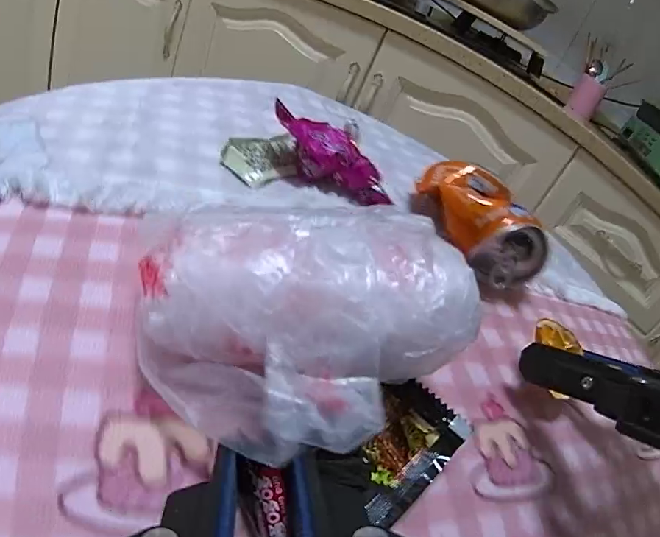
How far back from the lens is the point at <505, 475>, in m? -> 0.167 m
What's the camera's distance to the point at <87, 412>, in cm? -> 11.8 cm
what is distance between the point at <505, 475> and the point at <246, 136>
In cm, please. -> 24.5 cm
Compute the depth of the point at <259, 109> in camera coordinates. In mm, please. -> 329 mm
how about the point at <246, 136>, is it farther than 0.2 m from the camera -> Yes
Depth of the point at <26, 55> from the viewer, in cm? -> 87.3 cm
